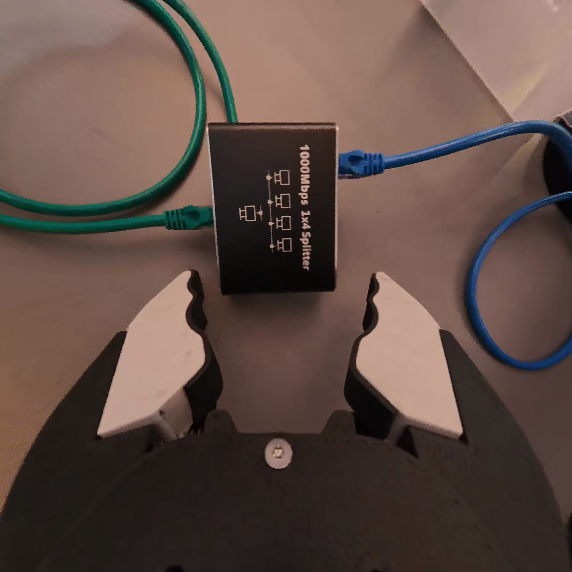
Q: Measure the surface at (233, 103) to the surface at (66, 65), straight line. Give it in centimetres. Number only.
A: 9.6
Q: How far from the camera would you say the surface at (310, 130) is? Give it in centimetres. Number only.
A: 11.3
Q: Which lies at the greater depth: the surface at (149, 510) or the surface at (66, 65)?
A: surface at (66, 65)
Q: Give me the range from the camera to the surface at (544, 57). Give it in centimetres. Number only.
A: 16.3
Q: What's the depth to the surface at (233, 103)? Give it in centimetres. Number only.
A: 15.0
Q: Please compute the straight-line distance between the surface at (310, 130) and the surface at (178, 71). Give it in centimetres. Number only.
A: 10.7
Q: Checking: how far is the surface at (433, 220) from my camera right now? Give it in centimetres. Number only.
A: 18.4
